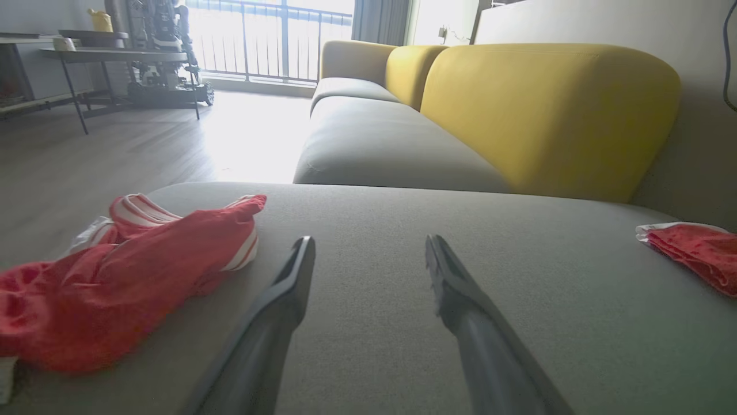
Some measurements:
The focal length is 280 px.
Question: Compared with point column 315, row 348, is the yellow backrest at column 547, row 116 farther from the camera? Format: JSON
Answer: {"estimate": true}

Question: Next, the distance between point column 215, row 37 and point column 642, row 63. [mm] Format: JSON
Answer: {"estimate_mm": 4190}

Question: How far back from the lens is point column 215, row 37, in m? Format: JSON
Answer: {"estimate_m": 3.378}

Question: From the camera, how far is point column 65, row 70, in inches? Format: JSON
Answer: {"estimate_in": 60.0}

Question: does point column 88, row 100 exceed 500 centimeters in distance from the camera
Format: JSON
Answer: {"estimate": false}

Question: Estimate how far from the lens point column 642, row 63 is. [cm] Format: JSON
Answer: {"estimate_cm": 60.3}

